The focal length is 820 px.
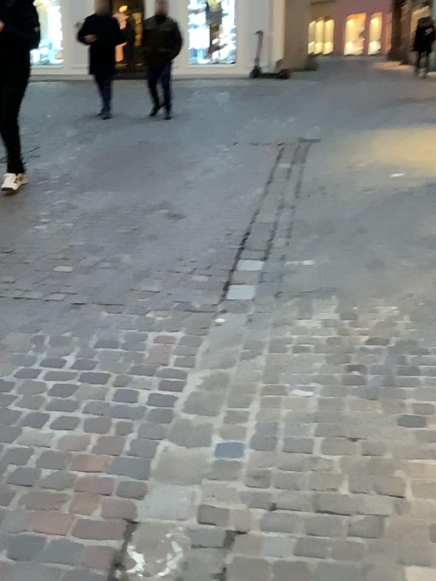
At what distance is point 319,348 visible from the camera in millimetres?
3351

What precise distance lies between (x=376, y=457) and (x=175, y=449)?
62 cm

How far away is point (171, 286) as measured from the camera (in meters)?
4.14

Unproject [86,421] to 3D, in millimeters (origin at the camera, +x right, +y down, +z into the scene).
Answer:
(-436, 437, 2720)

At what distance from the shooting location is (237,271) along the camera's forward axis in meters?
4.42

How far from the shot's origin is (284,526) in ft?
7.16

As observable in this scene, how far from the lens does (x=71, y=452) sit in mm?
2526

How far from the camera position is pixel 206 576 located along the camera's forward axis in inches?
78.7

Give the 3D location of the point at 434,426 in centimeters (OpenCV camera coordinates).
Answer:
(70, 44, 268)

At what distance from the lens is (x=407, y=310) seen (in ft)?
12.3

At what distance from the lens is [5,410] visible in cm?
277

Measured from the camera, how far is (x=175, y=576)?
1998 mm

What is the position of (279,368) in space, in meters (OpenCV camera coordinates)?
(0.24, 0.30, 3.17)
